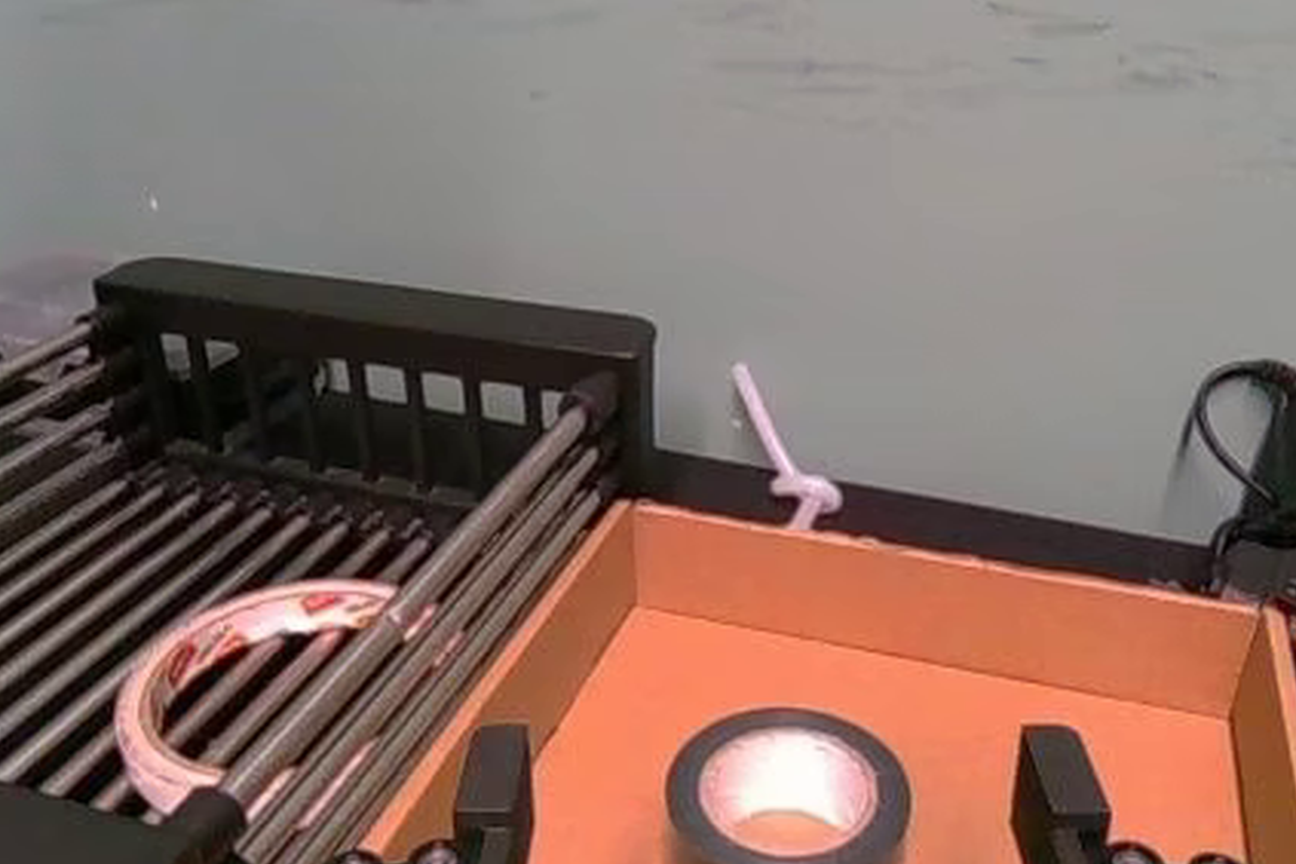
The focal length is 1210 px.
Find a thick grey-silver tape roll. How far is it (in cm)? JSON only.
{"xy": [782, 798], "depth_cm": 31.9}
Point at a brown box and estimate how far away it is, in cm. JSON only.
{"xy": [681, 620], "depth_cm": 39.7}
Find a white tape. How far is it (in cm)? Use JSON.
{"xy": [335, 605], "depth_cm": 36.6}
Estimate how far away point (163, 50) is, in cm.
52.4
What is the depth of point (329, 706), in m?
0.250
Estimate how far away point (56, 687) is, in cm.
34.5
